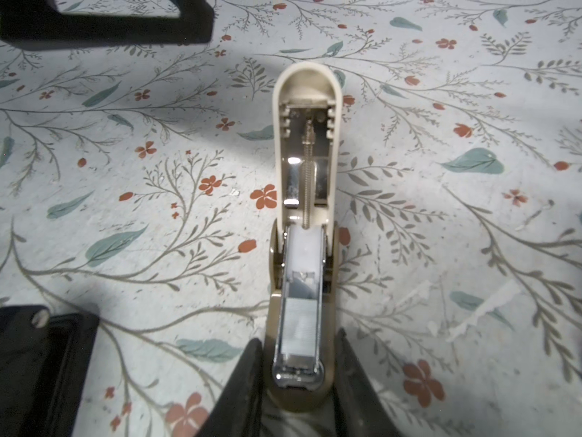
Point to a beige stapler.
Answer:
[305,158]

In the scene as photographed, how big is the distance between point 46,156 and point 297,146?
7.55 inches

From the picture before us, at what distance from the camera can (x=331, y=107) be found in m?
0.079

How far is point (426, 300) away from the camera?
0.105 m

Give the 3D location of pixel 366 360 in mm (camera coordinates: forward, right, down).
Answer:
(97, 30, 52)

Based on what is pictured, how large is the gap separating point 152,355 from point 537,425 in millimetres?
144

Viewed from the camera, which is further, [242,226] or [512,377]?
[242,226]

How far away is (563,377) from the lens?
88 mm

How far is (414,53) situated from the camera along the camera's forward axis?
196 millimetres

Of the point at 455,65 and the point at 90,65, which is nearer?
the point at 455,65

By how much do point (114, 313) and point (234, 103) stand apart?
0.143 metres

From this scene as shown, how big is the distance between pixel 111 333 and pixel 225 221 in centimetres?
6.7

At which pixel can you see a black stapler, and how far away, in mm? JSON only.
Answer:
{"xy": [19, 359], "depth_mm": 87}

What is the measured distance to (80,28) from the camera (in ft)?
0.329

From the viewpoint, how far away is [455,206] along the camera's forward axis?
12.5 cm

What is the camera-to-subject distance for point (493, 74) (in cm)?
17.4

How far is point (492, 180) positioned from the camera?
5.15 inches

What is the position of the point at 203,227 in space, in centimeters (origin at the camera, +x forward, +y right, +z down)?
(13.3, -4.6, 0.4)

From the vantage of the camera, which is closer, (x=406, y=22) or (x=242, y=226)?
(x=242, y=226)
